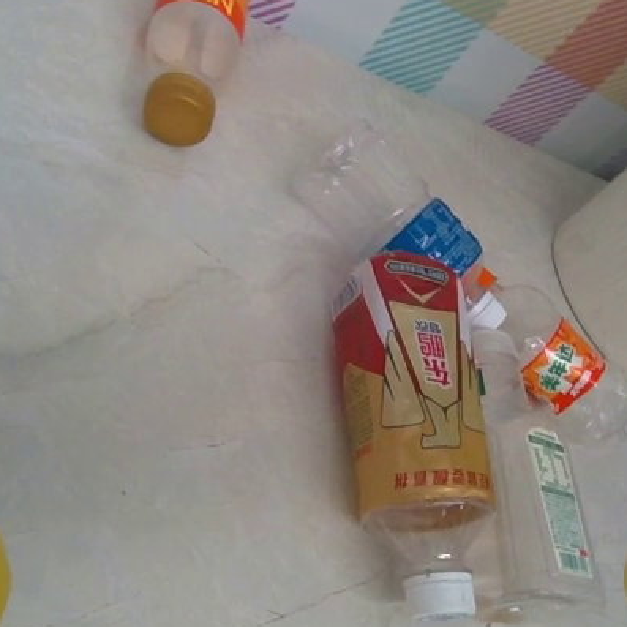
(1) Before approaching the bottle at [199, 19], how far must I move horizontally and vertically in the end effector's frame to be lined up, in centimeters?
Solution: 6.7 cm left, 7.3 cm up
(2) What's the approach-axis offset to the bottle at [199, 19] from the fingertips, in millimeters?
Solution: 346 mm
